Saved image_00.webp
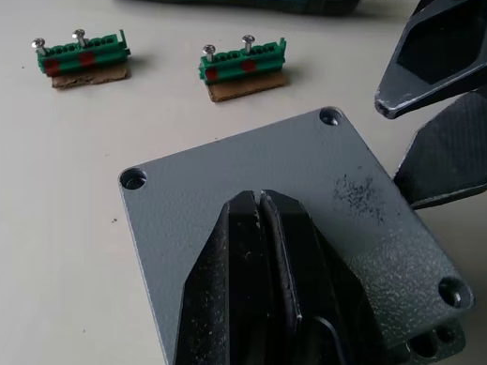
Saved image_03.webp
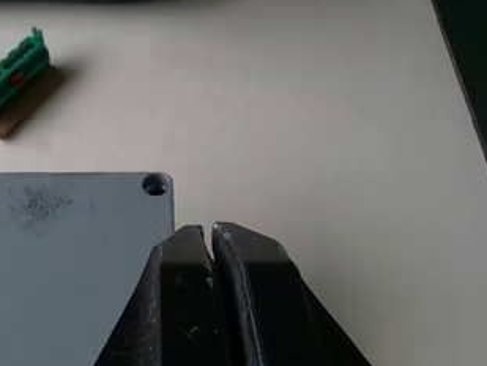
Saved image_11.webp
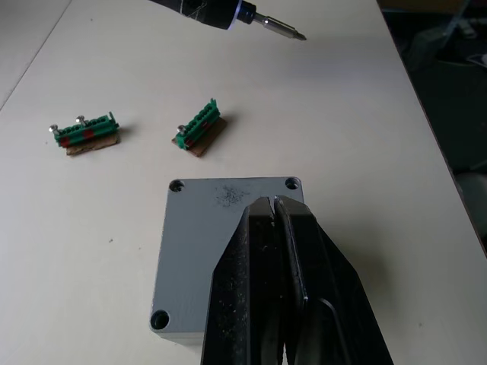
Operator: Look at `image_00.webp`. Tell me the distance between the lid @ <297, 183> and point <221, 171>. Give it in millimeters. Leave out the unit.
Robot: 24
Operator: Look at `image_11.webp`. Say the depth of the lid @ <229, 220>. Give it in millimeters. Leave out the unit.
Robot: 150
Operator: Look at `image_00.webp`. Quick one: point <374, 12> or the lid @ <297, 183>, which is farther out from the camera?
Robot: point <374, 12>
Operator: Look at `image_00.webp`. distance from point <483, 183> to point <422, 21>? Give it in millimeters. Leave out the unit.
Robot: 53
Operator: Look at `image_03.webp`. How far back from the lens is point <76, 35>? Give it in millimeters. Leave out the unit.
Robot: 289
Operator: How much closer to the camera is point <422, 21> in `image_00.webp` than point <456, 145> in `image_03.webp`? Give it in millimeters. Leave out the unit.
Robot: 170
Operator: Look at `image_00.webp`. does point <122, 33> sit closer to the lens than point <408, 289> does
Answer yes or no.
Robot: No
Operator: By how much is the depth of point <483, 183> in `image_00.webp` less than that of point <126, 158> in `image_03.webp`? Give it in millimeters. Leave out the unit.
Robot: 135
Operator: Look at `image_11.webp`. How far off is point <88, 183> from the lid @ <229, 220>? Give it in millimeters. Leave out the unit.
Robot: 143
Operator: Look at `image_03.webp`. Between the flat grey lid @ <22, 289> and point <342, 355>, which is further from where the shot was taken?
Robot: flat grey lid @ <22, 289>
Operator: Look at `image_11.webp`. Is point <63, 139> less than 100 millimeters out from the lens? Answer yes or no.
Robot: No
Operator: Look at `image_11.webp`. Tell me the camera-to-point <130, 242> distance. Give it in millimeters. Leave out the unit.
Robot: 206
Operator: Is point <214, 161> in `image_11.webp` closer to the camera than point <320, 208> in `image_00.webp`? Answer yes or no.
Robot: No
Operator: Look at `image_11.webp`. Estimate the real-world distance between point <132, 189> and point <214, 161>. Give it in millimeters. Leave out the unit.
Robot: 67
